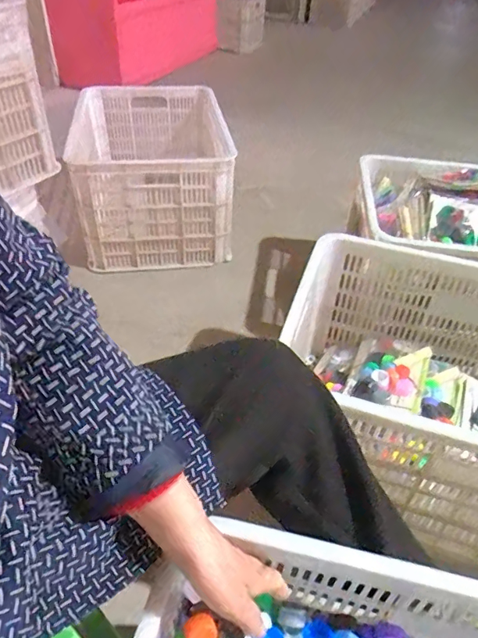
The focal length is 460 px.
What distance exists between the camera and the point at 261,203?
5.117 feet

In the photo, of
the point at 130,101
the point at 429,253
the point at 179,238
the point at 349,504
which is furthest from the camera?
the point at 130,101

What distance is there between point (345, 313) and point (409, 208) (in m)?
0.265

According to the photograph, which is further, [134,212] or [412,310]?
[134,212]

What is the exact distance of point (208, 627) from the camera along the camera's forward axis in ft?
1.597

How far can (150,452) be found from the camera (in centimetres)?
36.0

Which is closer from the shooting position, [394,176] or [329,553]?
[329,553]

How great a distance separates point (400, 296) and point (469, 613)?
593 mm

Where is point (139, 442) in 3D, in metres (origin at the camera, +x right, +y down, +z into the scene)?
(-0.078, 0.096, 0.360)

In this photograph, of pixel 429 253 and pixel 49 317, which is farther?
pixel 429 253

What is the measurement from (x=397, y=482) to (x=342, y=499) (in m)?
0.165

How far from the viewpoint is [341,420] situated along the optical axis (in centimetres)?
55.3

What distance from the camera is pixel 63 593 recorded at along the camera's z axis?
1.117 ft

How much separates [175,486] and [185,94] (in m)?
1.416

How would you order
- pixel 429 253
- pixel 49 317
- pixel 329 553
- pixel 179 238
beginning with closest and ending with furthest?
pixel 49 317
pixel 329 553
pixel 429 253
pixel 179 238

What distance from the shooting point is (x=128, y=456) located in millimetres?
353

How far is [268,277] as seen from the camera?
4.125 feet

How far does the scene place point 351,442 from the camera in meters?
0.555

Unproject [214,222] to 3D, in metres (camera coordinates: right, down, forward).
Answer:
(-0.066, -0.257, 1.232)

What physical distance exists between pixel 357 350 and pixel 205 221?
520mm

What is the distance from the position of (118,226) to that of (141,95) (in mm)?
552

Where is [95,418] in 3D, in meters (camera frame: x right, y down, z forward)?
(-0.110, 0.076, 0.353)

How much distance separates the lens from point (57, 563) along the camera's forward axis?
1.115ft
